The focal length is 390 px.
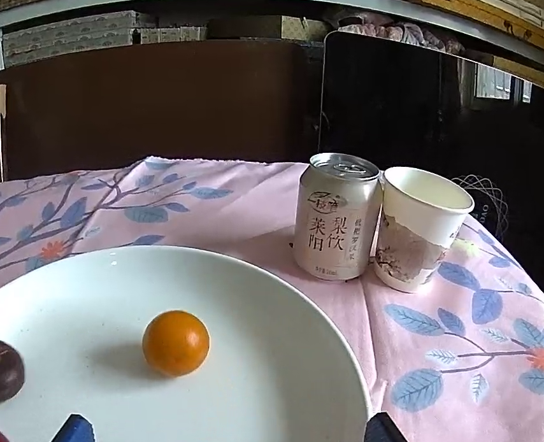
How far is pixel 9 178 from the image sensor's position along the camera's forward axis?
0.97 m

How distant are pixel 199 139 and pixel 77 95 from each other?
36.4 cm

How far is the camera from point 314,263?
31.0cm

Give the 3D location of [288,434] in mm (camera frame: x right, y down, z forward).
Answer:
(11, 109, 181)

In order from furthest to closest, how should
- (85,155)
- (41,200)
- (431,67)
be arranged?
(85,155) → (431,67) → (41,200)

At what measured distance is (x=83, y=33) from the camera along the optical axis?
927 mm

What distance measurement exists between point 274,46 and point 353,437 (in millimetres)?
983

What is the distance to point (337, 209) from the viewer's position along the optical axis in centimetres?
28.2

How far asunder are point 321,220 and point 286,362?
0.11 meters

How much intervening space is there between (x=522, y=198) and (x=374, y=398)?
114.7cm

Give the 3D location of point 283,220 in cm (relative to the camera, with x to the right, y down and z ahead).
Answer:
(1.2, 0.0, 39.2)

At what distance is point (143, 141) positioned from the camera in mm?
1018

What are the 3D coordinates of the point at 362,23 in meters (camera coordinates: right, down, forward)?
(0.269, -0.591, 1.033)

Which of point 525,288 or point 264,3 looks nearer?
point 525,288

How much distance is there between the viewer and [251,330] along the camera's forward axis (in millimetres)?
240

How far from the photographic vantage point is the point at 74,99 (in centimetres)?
95.1

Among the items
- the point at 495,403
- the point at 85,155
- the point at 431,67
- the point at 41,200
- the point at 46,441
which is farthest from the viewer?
the point at 85,155

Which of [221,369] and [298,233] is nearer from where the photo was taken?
[221,369]

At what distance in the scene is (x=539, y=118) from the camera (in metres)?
0.97

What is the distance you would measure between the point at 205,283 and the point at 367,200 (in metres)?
0.13

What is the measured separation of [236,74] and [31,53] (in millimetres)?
600

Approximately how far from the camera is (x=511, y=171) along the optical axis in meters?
1.04
